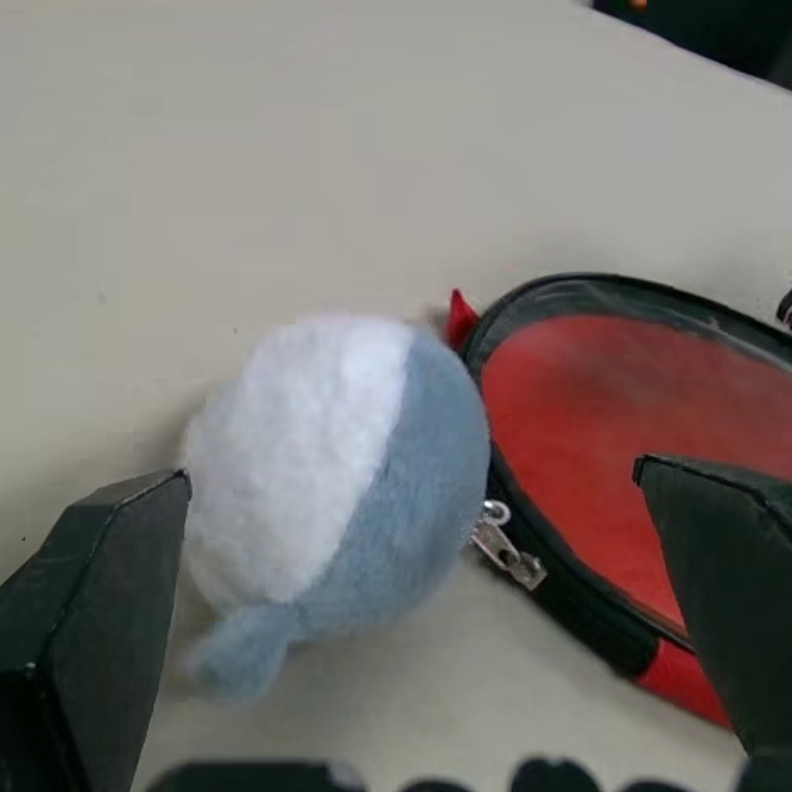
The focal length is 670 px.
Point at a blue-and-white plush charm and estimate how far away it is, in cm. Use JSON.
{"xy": [335, 475], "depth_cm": 12.1}
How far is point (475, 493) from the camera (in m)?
0.14
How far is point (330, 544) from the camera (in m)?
0.12
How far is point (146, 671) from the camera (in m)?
0.08
